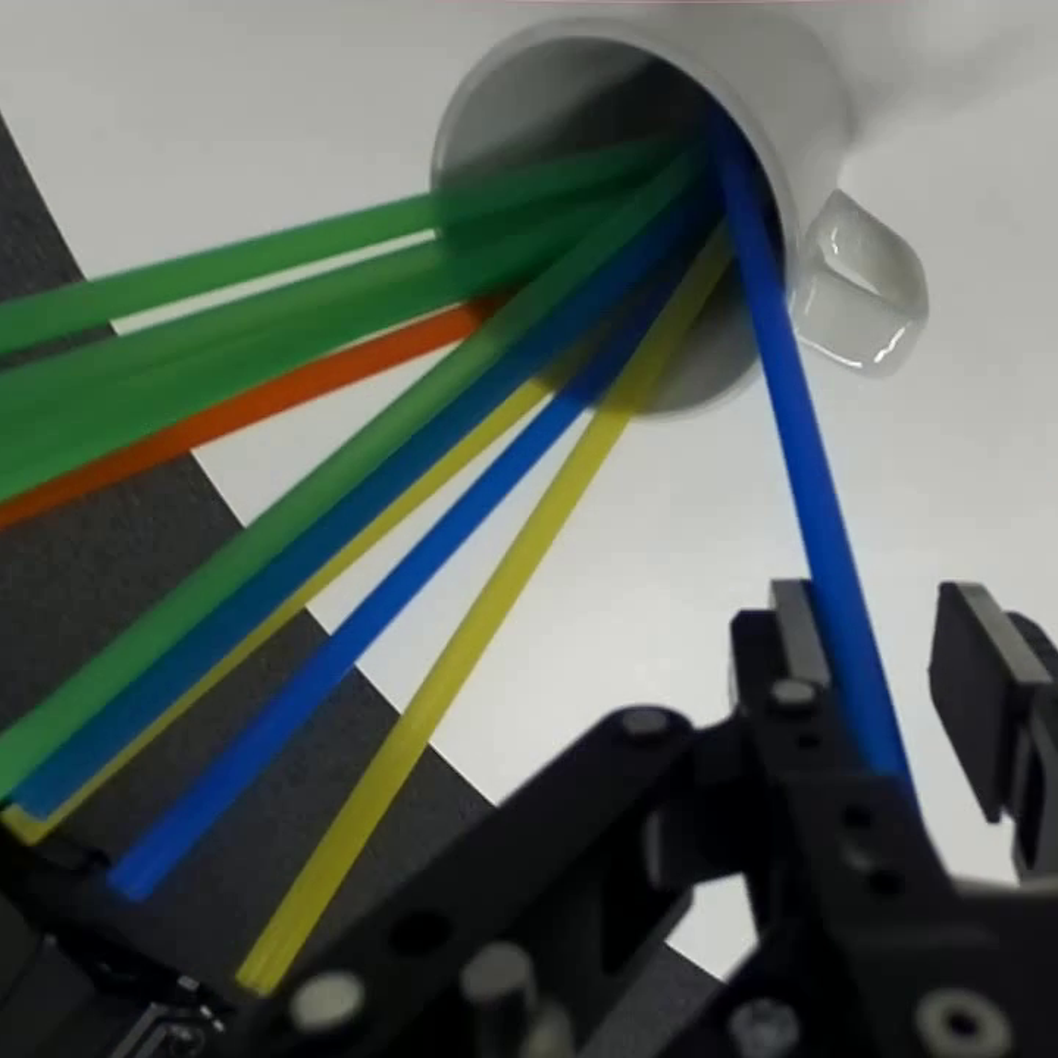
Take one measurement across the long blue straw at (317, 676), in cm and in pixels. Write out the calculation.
Actual size ~ 18.0 cm
Edges: (121, 892), (674, 285)
Apparent size = sqrt((674 - 121)**2 + (892 - 285)**2) = 821 px
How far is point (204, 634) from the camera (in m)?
0.18
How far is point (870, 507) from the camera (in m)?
0.37
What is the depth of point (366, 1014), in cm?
8.0
